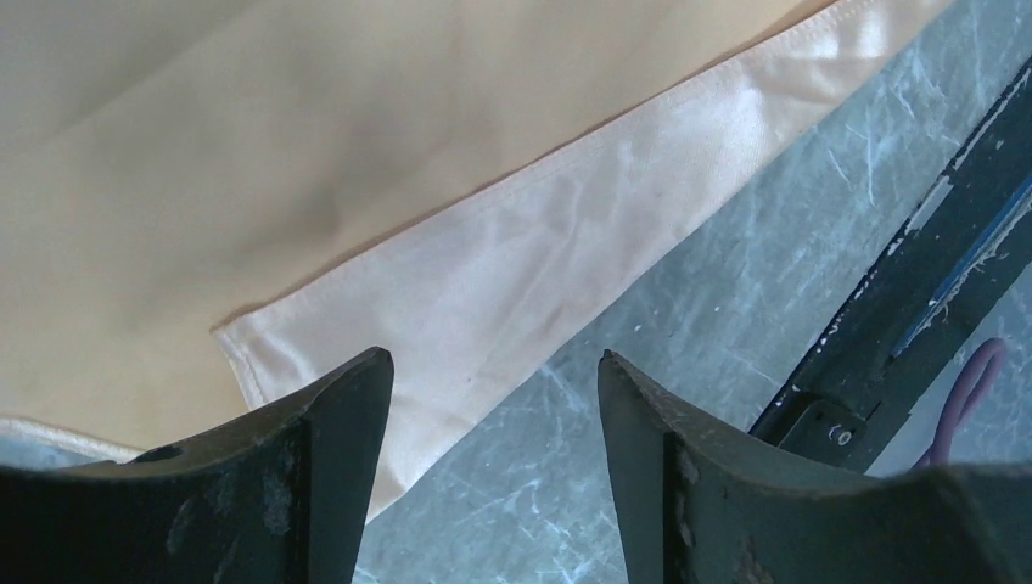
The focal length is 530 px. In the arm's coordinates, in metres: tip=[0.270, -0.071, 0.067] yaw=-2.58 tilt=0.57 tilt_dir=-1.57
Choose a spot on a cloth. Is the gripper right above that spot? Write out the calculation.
Cloth: at (248, 145)
Spot straight below the gripper: (449, 279)
Offset right in the image ≈ -0.061 m
Offset up in the image ≈ 0.053 m
Image right, in the arm's axes = (cos(yaw), sin(yaw)) = (cos(-2.58), sin(-2.58)) = (-0.846, -0.533)
Image up, in the arm's axes = (-sin(yaw), cos(yaw)) = (0.533, -0.846)
Move = offset right × image right + offset up × image up = -0.061 × (-0.846, -0.533) + 0.053 × (0.533, -0.846) = (0.080, -0.012) m
New position = tip + move = (0.270, -0.071) + (0.080, -0.012) = (0.350, -0.083) m
Distance to move = √(0.080² + (-0.012)²) = 0.081 m
Lined up (within 0.02 m)? 0.081 ≥ 0.02, so no
